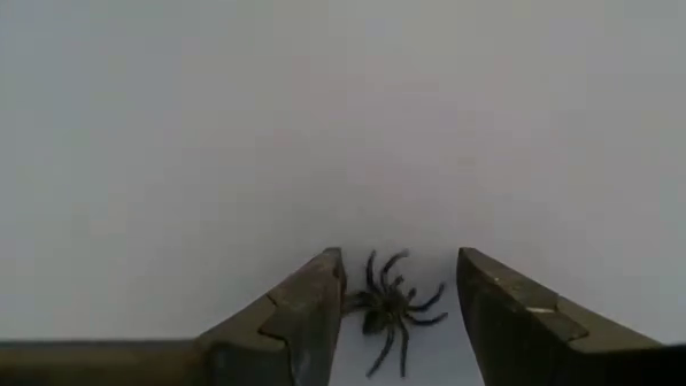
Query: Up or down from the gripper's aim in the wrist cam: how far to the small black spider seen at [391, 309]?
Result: Down 0.7 cm.
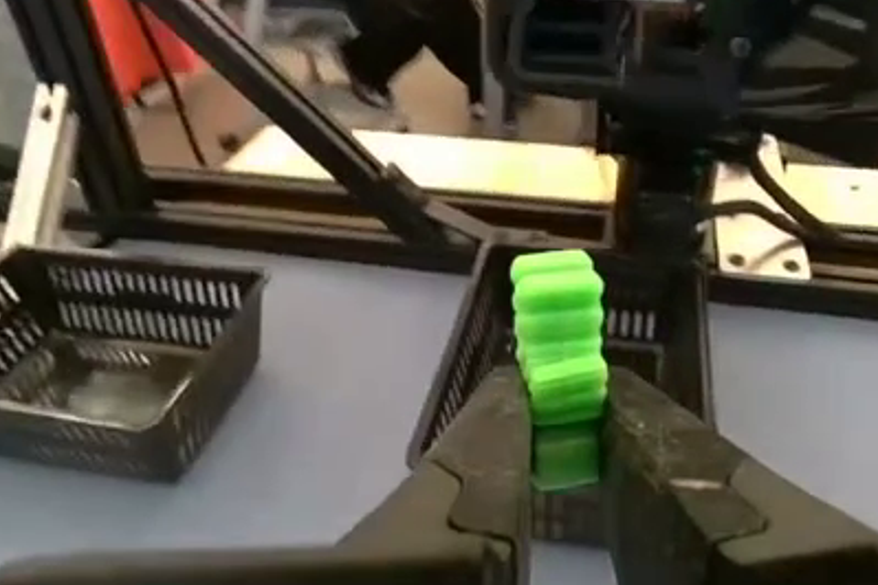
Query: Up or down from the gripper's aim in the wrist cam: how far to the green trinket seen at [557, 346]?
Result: Up 1.4 cm.
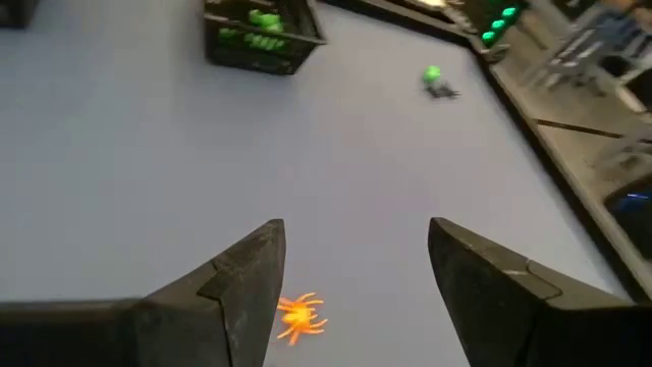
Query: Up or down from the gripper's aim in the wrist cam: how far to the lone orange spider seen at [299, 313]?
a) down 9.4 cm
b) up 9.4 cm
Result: a
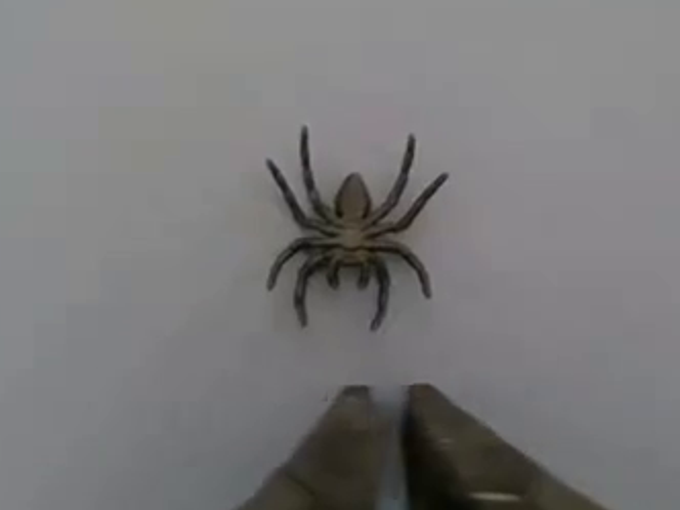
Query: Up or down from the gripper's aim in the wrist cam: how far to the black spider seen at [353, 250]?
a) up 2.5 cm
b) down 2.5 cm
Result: a
